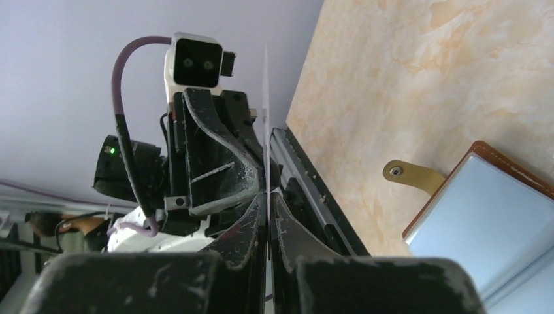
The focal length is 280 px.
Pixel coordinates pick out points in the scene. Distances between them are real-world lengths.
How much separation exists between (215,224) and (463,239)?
30.1cm

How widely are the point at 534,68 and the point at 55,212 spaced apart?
2.845ft

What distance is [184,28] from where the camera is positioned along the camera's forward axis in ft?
1.840

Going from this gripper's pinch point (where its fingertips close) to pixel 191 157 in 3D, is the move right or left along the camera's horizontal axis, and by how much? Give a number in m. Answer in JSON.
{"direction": "left", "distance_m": 0.061}

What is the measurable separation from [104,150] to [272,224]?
22.6 centimetres

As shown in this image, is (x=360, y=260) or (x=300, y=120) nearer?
(x=360, y=260)

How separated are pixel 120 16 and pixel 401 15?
1.635 ft

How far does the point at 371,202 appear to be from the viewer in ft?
1.040

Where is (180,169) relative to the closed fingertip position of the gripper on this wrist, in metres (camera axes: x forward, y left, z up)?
(0.077, 0.073, 0.012)

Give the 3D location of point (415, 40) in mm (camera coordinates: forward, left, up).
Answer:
(292, -144, 123)

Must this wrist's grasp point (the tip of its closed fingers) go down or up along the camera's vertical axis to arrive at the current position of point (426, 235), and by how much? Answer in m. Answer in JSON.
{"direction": "down", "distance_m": 0.038}

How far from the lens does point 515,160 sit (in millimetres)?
185

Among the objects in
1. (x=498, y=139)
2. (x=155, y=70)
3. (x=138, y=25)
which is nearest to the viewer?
(x=498, y=139)

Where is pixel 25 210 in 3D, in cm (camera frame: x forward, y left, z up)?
(64.7, 58.4, -12.0)

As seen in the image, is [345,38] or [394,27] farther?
[345,38]

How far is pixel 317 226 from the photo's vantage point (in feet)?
1.353

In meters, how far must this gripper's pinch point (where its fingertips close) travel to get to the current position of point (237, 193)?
0.032

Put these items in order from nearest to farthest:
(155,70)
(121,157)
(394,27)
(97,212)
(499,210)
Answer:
(499,210) < (121,157) < (394,27) < (155,70) < (97,212)

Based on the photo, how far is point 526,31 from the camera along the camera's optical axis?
7.54 inches

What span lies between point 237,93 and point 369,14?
253 millimetres

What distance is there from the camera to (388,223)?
28.7 centimetres

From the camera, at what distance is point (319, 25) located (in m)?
0.539

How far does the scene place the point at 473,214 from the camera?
0.187m

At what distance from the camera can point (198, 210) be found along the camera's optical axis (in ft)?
0.655

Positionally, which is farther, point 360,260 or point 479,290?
point 479,290

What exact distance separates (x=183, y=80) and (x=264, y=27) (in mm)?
402

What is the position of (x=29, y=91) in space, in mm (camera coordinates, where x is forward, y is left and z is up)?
(555, 492, 133)
